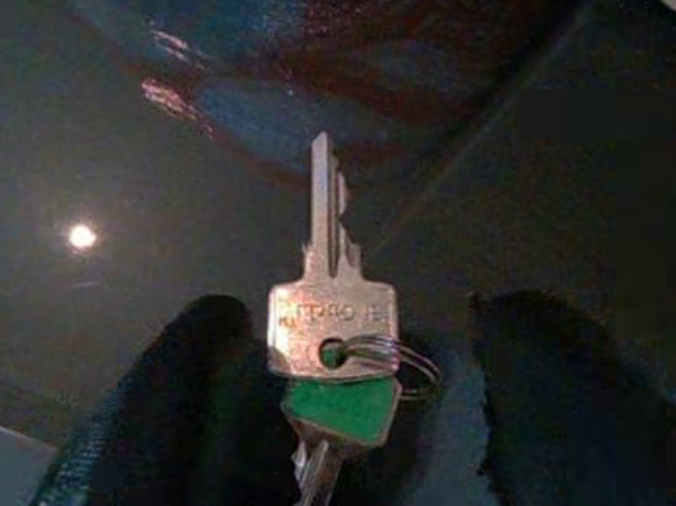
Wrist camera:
[request] Between pixel (497,377) and pixel (85,171), what's the distance?
A: 0.105 m
B: 0.187 m
[reply] A
[request] Is pixel (497,377) nearer to the camera than pixel (85,171), or the other way round?
A: pixel (497,377)
B: pixel (85,171)
[reply] A
[request] Tell me how far into the scene pixel (367,25) sits, measured from the camera.
A: 0.163 m
B: 0.087 m
[reply] A
[request] Is pixel (230,27) further back in the scene than pixel (668,417)?
A: No
B: Yes
[reply] B
[request] What's the range from the camera to pixel (102,433)?
A: 0.035 m
B: 0.069 m
C: 0.049 m
D: 0.025 m
[reply] B
[request] Find the depth of pixel (239,388).
A: 0.085 m
B: 0.045 m
[reply] A
[request] Give me the direct distance from pixel (668,417) to pixel (239,388).
A: 0.025 m
B: 0.012 m
C: 0.052 m
[reply] C
